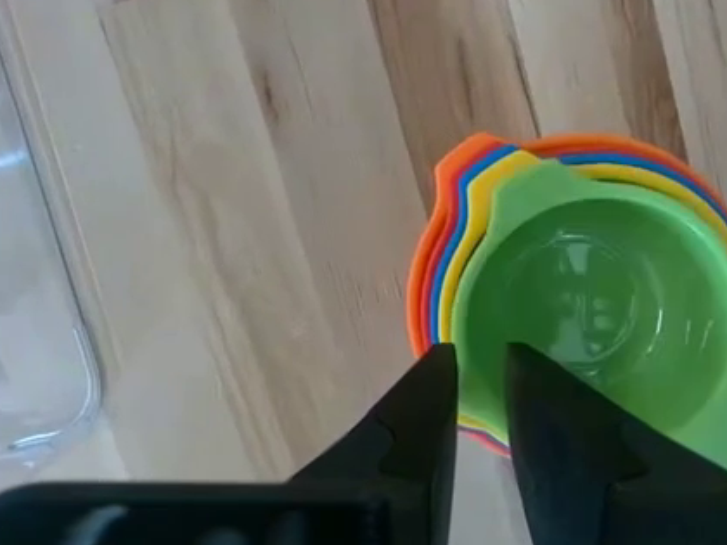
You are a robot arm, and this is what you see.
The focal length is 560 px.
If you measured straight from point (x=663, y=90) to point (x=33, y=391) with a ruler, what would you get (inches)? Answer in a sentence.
Measured point to point, point (x=663, y=90) and point (x=33, y=391) are 9.7 in apart.
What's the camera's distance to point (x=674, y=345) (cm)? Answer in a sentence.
Point (x=674, y=345) appears at a camera distance of 12.2 cm.
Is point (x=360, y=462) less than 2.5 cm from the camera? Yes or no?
no
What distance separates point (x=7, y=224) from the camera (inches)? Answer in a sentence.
From the viewpoint of this photo, point (x=7, y=224) is 8.5 in away.
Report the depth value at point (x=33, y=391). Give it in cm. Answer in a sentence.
The distance between the lens and point (x=33, y=391) is 22.4 cm.
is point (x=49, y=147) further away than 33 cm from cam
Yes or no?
no
